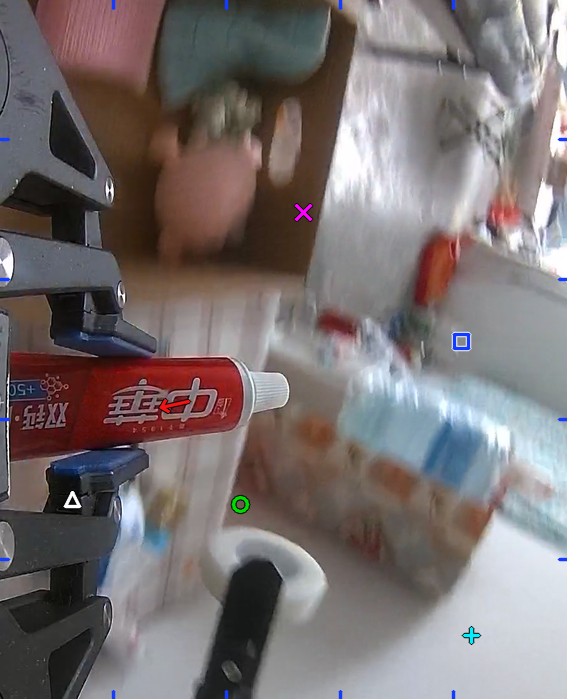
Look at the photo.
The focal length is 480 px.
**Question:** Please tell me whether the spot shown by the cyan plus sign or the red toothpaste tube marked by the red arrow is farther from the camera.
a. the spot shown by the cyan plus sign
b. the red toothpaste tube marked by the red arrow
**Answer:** a

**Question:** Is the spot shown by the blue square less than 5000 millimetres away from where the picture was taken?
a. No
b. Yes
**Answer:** b

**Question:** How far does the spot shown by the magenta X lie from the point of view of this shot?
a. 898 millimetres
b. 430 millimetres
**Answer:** b

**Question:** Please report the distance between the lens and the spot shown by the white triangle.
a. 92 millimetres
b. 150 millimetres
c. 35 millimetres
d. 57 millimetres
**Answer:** a

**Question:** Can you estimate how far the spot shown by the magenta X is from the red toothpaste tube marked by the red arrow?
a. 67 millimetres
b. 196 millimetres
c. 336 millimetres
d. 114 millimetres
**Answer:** c

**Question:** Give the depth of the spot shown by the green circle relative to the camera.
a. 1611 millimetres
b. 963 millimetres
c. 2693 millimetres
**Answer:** b

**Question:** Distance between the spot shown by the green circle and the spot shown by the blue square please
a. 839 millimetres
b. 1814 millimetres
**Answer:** b

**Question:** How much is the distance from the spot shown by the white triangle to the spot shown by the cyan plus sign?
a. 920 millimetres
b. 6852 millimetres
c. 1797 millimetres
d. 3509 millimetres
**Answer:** a

